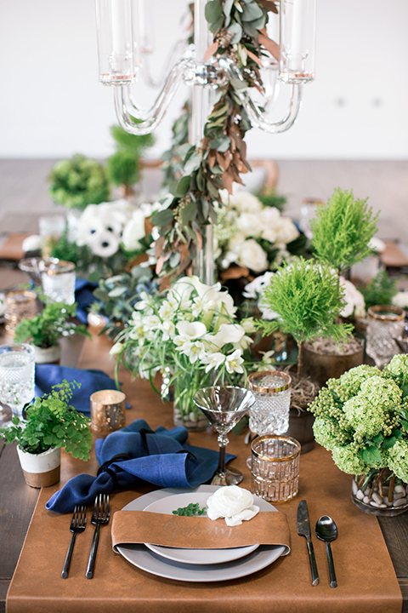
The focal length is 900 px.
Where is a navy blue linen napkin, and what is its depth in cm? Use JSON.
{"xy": [139, 465], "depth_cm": 158.2}
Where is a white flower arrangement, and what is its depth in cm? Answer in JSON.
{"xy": [187, 339], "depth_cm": 169.5}
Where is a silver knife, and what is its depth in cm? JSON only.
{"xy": [308, 539], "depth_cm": 145.3}
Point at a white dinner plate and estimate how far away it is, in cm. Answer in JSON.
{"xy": [200, 569], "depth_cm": 139.2}
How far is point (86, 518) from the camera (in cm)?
151.0
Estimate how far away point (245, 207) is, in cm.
235.3
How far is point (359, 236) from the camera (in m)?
1.863
